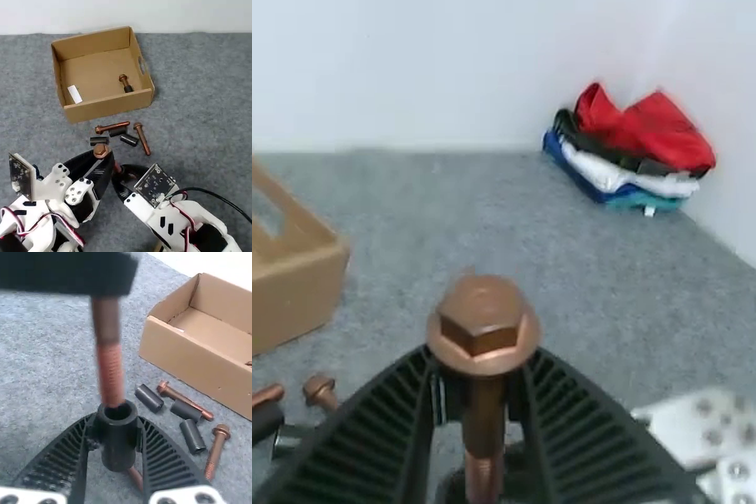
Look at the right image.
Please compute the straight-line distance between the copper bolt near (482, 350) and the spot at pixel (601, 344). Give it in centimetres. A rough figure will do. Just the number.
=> 39
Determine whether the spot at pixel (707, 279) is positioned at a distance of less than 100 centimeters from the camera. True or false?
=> True
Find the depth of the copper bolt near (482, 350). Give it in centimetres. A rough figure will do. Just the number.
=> 11
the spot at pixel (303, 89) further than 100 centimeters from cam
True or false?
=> False
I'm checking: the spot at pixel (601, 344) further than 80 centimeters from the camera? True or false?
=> False
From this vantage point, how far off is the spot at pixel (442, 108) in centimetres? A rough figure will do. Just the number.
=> 63
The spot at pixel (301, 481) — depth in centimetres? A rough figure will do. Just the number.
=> 9
